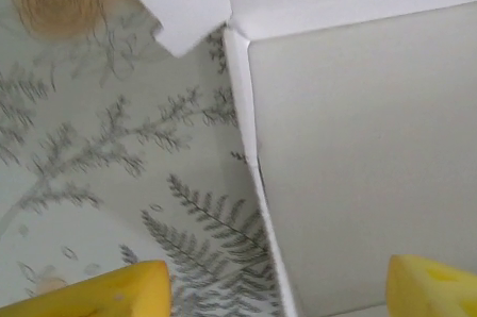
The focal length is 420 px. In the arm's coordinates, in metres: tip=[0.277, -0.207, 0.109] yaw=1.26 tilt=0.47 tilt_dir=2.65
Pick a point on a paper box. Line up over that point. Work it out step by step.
Paper box: pixel (417, 52)
Going straight down, the gripper lands at: (259, 206)
Offset right in the picture ≈ 0.072 m
Offset up in the picture ≈ 0.067 m
Picture right, in the arm's axes = (cos(yaw), sin(yaw)) = (cos(1.26), sin(1.26)) = (0.306, 0.952)
Picture up, in the arm's axes = (-sin(yaw), cos(yaw)) = (-0.952, 0.306)
Move = offset right * picture right + offset up * picture up = 0.072 * (0.306, 0.952) + 0.067 * (-0.952, 0.306) = (-0.042, 0.089) m
Goal = tip + move = (0.277, -0.207) + (-0.042, 0.089) = (0.235, -0.118) m
Length of the move = sqrt((-0.042)^2 + 0.089^2) = 0.098 m
Lined up before moving (within 0.02 m)? 0.098 >= 0.02, so no
